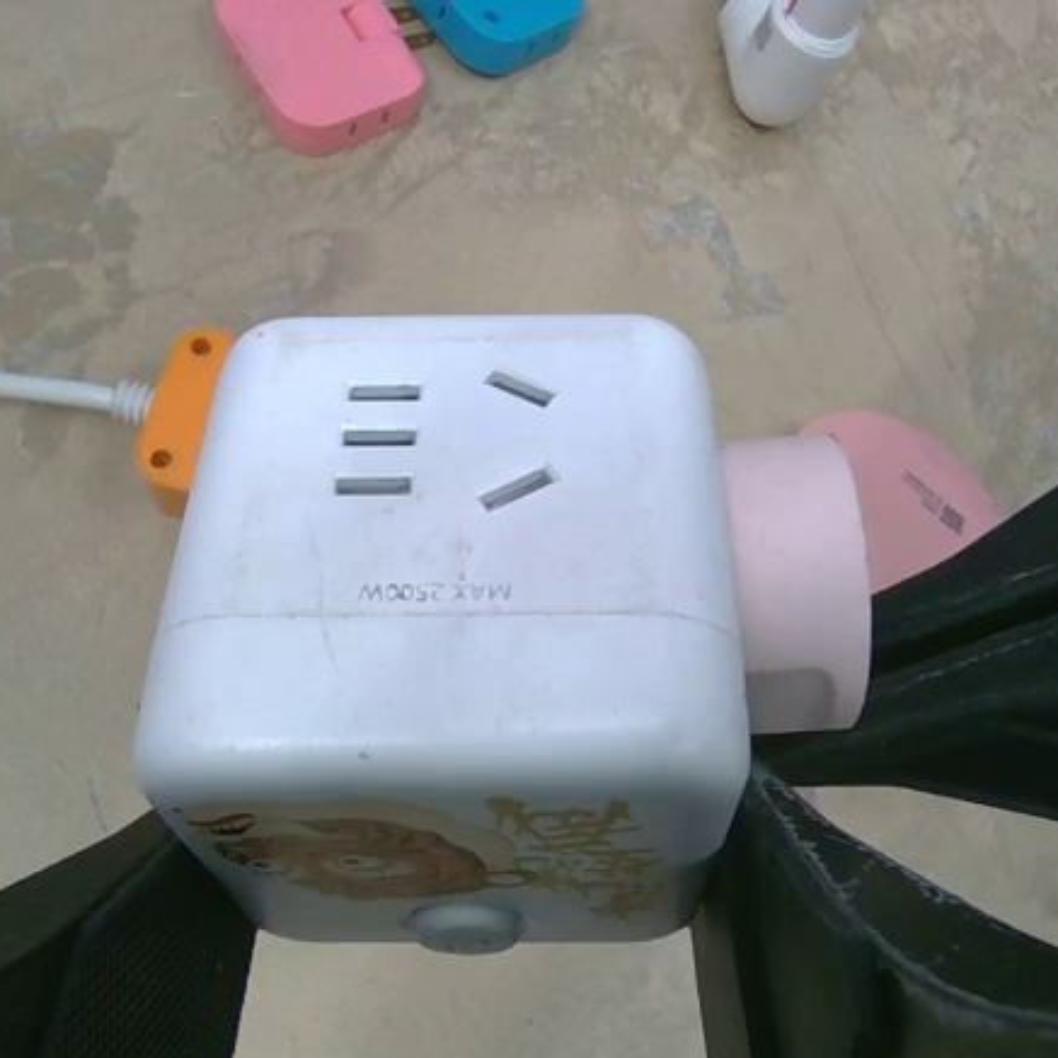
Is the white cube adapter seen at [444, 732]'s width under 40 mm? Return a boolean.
False
